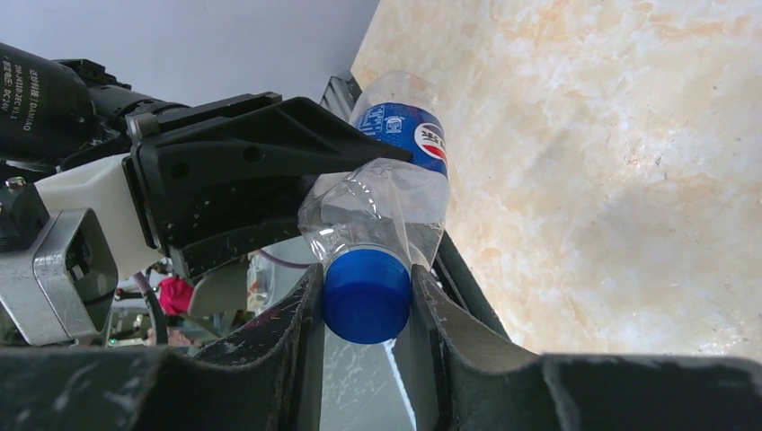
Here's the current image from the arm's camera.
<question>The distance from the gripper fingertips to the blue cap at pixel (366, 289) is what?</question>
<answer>Approximately 2.2 cm</answer>
